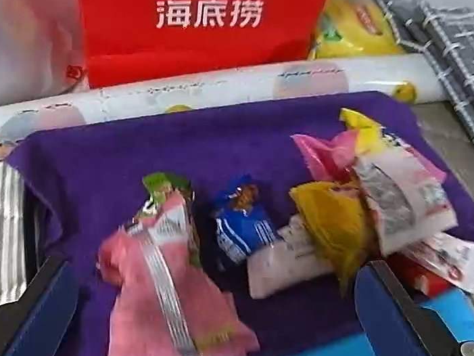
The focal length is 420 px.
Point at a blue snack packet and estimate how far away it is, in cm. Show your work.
Position in the image: (243, 229)
Edges: (216, 231), (264, 210)
Size in pixels = sqrt((264 - 216)**2 + (231 - 210)**2) = 52 px
Physical size ~ 3.5 cm
Depth = focal length * physical size / size in pixels = 420 * 3.5 / 52 = 28.3 cm
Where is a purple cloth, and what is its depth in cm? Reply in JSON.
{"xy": [82, 173], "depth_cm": 31.8}
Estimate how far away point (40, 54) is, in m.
0.345
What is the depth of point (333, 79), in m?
0.384
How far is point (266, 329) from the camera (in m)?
0.250
